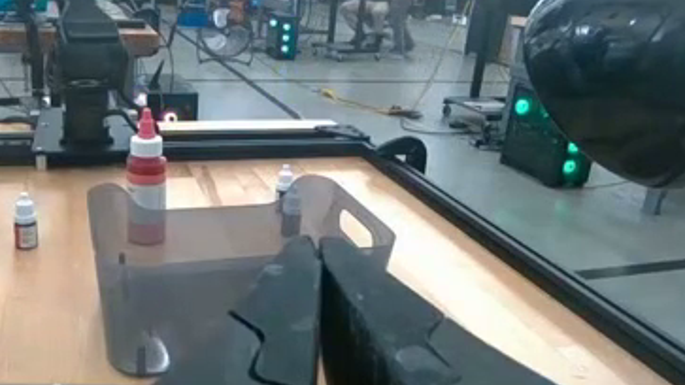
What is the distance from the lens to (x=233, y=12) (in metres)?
4.453

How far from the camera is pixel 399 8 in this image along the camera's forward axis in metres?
4.660

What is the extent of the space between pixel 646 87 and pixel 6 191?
23.36 inches

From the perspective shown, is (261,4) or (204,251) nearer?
(204,251)

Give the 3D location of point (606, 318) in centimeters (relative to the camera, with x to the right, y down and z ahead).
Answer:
(20.0, 9.6, 50.6)

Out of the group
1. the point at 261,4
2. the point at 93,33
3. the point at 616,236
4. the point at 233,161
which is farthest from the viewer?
the point at 261,4

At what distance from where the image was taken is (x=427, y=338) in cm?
7.3

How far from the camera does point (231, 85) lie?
3949 mm

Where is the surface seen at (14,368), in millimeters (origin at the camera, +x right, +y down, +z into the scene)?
(-210, 114, 367)

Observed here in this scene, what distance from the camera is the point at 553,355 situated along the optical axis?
46.6 cm

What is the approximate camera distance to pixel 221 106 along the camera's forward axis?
3533 millimetres

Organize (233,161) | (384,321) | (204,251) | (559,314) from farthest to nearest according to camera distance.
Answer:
(233,161) > (559,314) > (204,251) > (384,321)

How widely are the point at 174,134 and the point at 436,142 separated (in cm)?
320.7

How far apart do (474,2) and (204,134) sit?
356.0 cm

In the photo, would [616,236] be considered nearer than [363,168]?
No

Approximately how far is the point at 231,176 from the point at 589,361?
440 millimetres

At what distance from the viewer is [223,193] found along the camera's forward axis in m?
0.686

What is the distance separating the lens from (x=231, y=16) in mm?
4448

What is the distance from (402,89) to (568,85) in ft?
13.171

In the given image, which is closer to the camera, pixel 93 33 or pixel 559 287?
pixel 559 287

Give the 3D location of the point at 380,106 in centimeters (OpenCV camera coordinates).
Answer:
(21.8, -54.2, 389.4)

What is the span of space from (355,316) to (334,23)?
15.781 ft

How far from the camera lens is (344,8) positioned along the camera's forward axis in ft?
15.552
